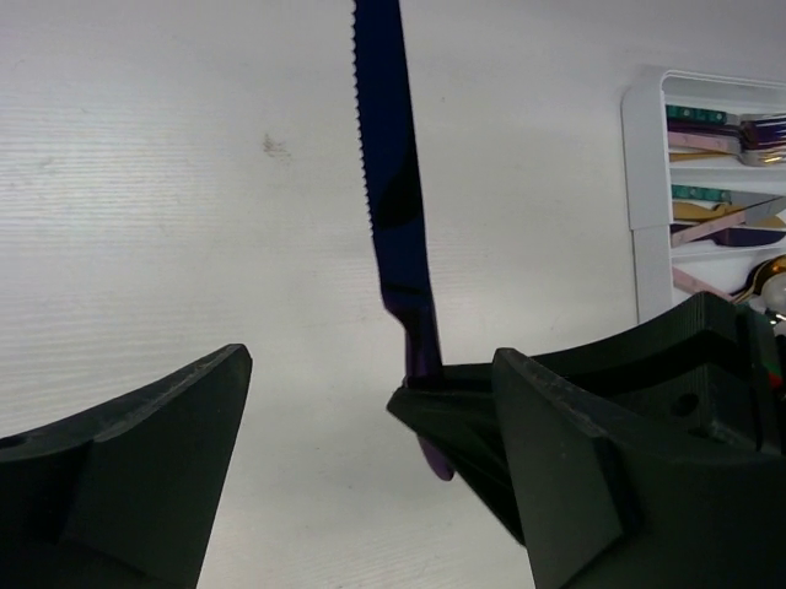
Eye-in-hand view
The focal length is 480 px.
<question>If I wanted my jaws lined up with the tray near (644, 160), how far would I slide sideways?</question>
<answer>0.233 meters to the right</answer>
<question>How far ahead of the fingertips is the tray near (644, 160), measured along the gripper's pointing direction?</question>
<answer>0.288 meters</answer>
